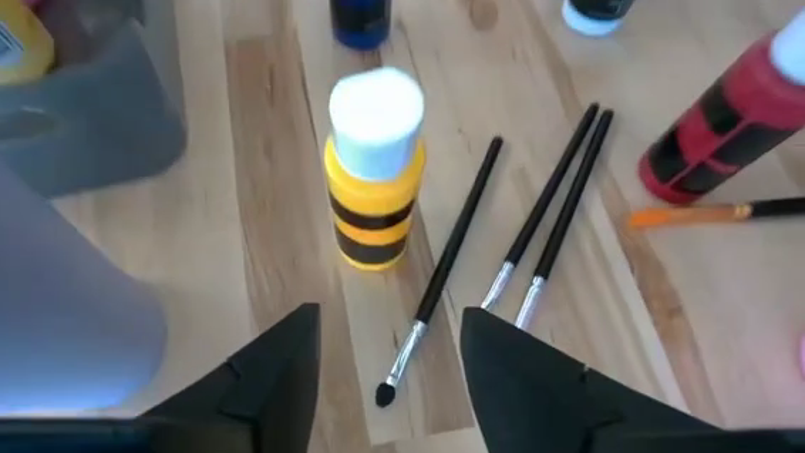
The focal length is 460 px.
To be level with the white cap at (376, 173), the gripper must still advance 42 mm.
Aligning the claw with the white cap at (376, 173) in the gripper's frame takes 3 mm to the left and 31 mm up.
